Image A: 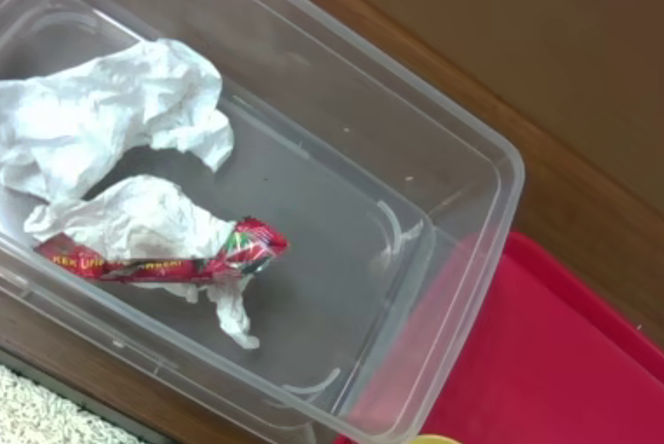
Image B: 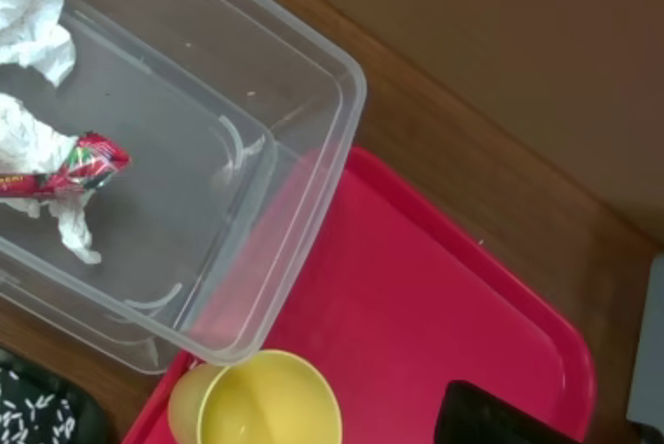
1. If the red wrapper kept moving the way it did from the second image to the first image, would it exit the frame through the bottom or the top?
the bottom
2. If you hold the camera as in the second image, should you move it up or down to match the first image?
up
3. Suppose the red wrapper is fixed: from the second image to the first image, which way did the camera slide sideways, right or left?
left
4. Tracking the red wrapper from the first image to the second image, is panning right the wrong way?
yes
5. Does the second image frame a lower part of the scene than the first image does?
yes
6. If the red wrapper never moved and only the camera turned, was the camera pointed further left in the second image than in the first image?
no
